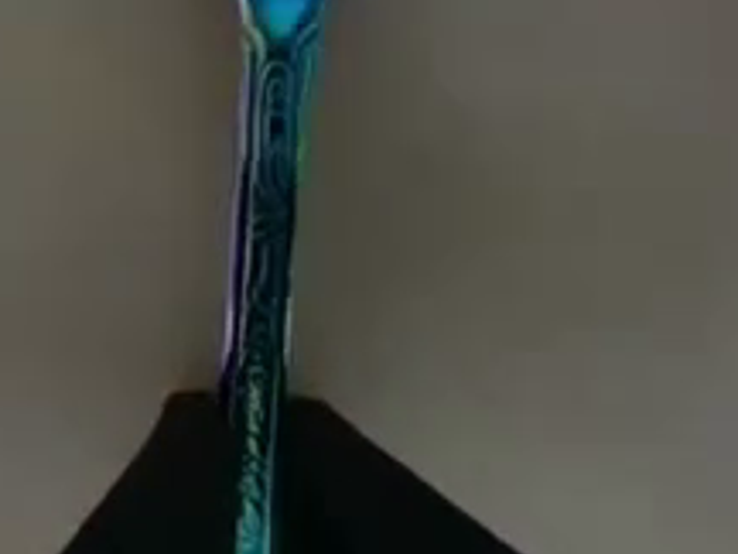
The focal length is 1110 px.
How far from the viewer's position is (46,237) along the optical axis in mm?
105

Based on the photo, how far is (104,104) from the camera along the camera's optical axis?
102mm

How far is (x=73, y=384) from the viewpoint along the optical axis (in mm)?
111

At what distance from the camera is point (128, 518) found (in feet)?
0.246

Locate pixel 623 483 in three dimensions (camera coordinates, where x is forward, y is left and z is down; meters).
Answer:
(0.124, -0.026, 0.022)

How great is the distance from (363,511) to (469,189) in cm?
4.0

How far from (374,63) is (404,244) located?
1.8 cm

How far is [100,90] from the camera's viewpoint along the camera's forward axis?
101 millimetres

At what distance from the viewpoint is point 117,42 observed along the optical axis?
0.329 ft

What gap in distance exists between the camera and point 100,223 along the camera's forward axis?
106 millimetres

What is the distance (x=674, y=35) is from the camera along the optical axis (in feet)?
0.355

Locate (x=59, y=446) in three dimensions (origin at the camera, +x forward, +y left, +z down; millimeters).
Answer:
(113, 33, 18)

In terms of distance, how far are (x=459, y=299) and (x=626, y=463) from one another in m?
0.027

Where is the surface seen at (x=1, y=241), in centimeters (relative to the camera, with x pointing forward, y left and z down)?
(10.5, 3.6, -0.4)

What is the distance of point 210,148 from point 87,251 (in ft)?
0.052

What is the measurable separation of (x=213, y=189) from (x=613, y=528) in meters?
0.058

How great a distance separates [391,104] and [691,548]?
0.060 m

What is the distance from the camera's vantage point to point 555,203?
0.368 feet
